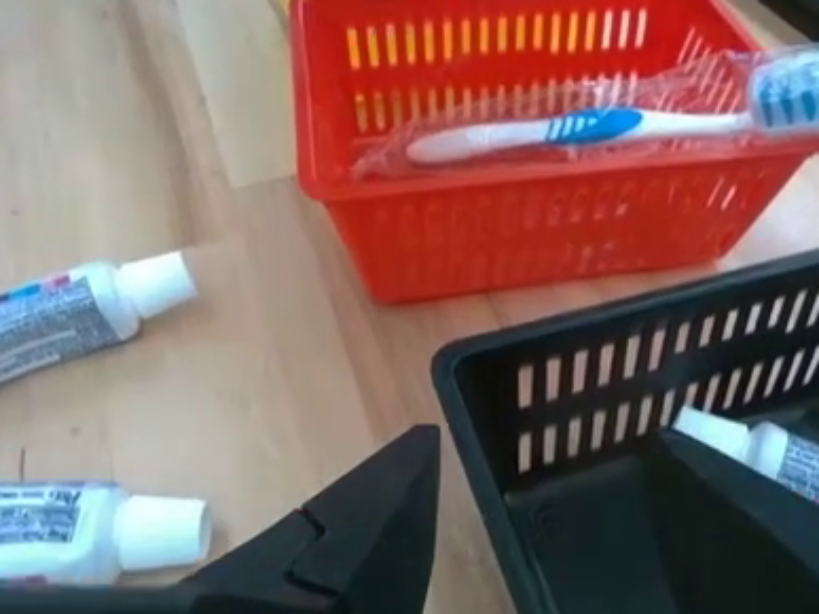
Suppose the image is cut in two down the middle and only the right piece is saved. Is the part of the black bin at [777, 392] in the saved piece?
yes
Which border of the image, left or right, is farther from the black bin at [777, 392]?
left
